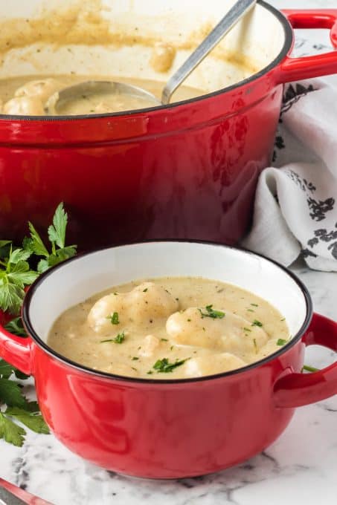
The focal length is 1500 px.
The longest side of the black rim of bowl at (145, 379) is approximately 5.1 inches.
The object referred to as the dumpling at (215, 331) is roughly 1.9 inches long.
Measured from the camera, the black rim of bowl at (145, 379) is 25.2 inches away.
